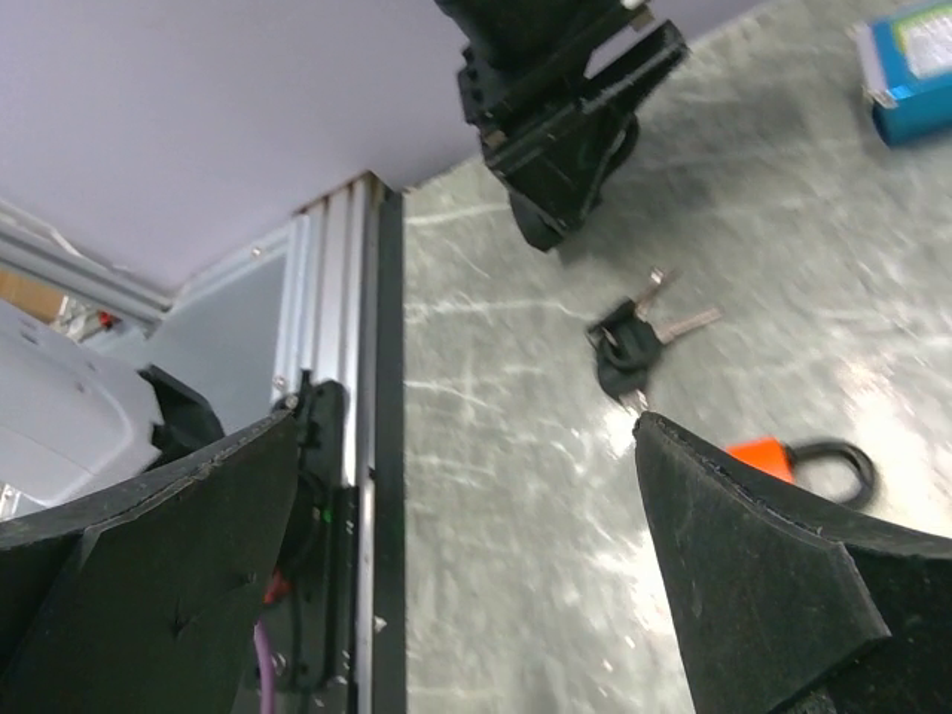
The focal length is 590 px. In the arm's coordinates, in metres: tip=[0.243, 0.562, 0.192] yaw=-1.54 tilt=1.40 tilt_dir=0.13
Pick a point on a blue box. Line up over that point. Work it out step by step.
Blue box: pixel (903, 48)
Going straight down, the gripper lands at: (662, 540)
Gap right in the picture: about 0.153 m
Gap up in the picture: about 0.194 m
Picture right, in the arm's axes = (cos(yaw), sin(yaw)) = (cos(-1.54), sin(-1.54)) = (0.031, -1.000)
Picture up, in the arm's axes = (-sin(yaw), cos(yaw)) = (1.000, 0.031)
Move = gap right * picture right + gap up * picture up = 0.153 * (0.031, -1.000) + 0.194 * (1.000, 0.031) = (0.199, -0.147) m
Target = tip + move = (0.243, 0.562) + (0.199, -0.147) = (0.442, 0.415) m
Length of the move = sqrt(0.199^2 + (-0.147)^2) = 0.247 m
Lined up before moving (within 0.02 m)? 0.247 >= 0.02, so no
